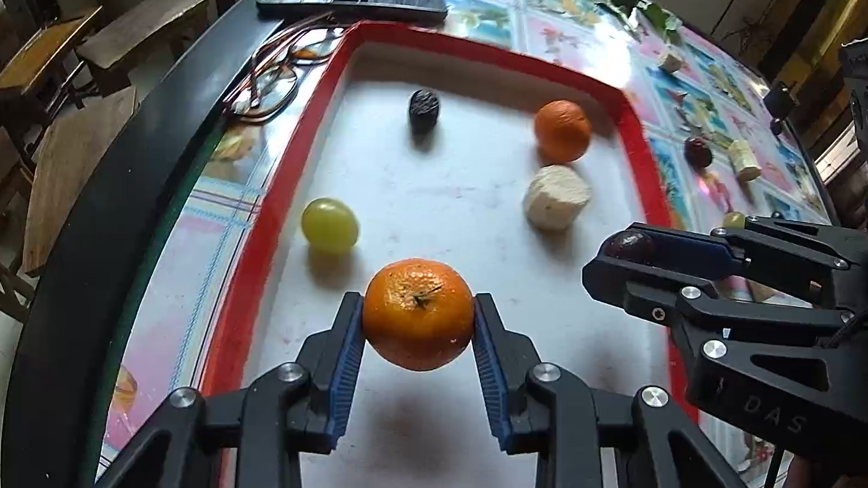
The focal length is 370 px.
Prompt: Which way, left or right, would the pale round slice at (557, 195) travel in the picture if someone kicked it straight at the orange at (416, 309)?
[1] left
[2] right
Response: 1

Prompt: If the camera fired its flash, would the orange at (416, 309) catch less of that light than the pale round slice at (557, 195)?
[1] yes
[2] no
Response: 2

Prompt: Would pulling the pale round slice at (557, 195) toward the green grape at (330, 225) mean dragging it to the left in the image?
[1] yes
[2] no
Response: 1

